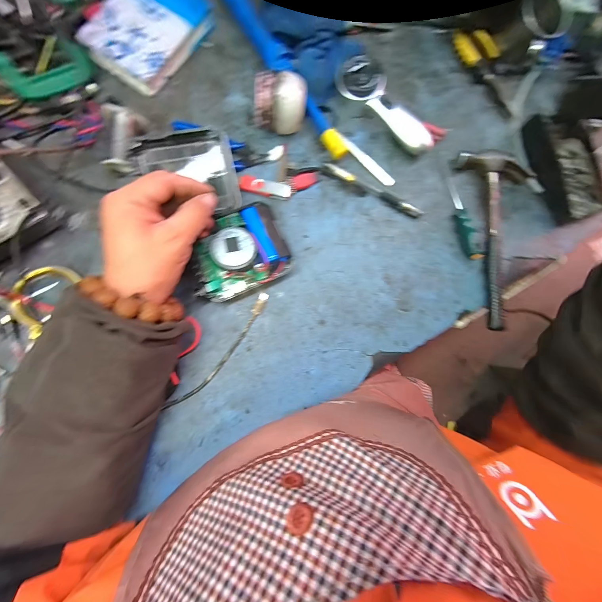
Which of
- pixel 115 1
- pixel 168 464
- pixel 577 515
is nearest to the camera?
pixel 577 515

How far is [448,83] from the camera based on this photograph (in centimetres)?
41.0

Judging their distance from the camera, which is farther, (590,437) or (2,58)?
(2,58)

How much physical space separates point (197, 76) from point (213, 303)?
0.312 metres

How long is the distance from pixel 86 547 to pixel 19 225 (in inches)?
12.33

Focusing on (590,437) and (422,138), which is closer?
(590,437)

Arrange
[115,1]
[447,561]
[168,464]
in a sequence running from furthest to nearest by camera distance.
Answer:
[115,1]
[168,464]
[447,561]

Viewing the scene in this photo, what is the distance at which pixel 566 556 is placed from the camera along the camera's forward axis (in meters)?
0.199

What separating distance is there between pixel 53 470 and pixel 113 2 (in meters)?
0.524

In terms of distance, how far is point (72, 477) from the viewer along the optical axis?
21.3 cm

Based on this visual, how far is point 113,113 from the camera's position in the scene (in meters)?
0.310

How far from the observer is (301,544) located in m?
0.146

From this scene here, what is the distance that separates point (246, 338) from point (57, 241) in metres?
0.255

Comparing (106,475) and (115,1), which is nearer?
(106,475)

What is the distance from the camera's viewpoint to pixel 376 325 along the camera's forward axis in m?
0.349

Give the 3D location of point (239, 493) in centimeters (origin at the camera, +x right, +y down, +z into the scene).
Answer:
(-4.3, 13.4, 18.8)

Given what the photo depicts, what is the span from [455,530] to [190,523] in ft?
0.564

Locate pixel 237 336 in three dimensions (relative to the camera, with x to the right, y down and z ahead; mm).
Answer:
(-78, 44, 330)

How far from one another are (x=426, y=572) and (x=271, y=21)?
552mm

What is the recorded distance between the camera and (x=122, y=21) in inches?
13.24

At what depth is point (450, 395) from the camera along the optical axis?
121.8 centimetres

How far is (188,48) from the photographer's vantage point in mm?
357

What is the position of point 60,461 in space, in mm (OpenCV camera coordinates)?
(-186, 125, 209)
